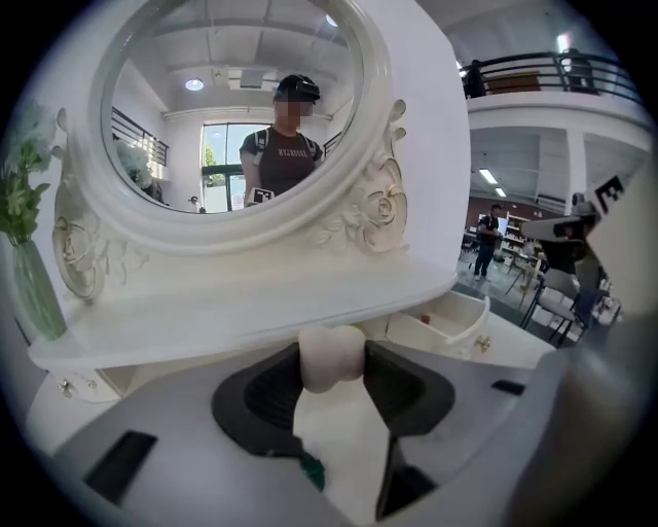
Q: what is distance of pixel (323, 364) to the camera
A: 3.3 in from the camera.
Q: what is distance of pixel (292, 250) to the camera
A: 8.9 in from the camera.
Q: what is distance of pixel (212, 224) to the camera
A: 6.1 in from the camera.
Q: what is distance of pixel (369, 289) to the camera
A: 7.8 in from the camera.
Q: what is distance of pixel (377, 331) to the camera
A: 8.8 in from the camera.
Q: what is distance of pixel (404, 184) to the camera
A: 13.6 in from the camera.
